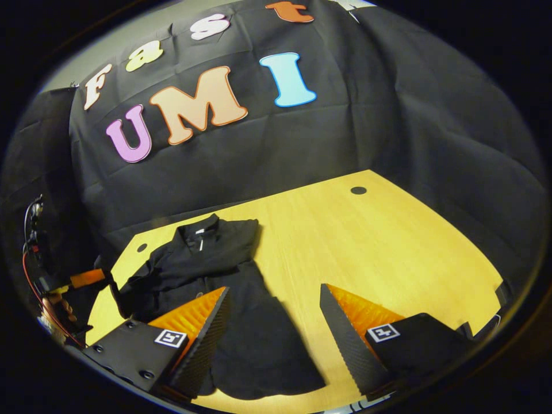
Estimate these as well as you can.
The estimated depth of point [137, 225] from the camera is 815 mm.
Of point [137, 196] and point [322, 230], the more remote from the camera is point [137, 196].
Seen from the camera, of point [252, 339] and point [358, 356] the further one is point [252, 339].
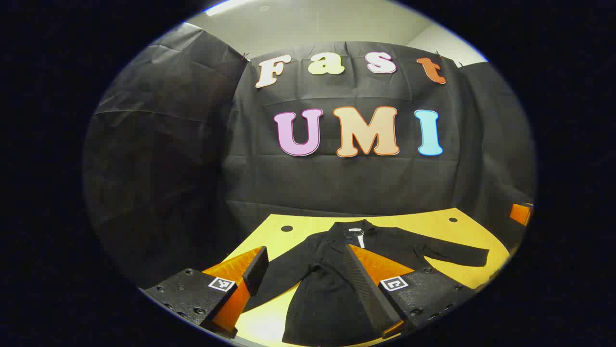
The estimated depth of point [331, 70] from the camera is 706 mm.
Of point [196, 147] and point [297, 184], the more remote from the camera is point [297, 184].
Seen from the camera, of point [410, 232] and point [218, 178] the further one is point [218, 178].
